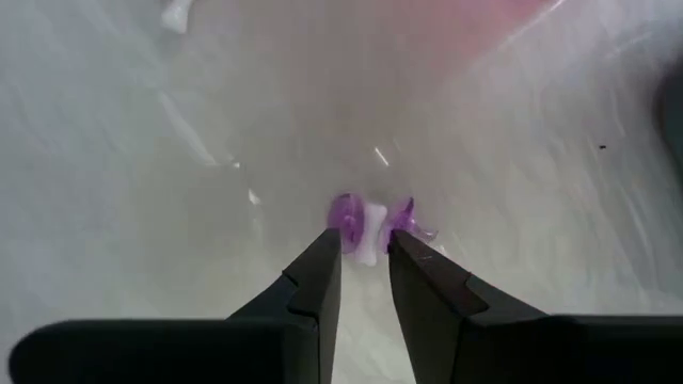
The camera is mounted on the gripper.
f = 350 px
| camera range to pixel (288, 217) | 0.138 m |
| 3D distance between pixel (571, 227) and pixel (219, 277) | 0.151 m |
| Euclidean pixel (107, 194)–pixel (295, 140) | 0.075 m |
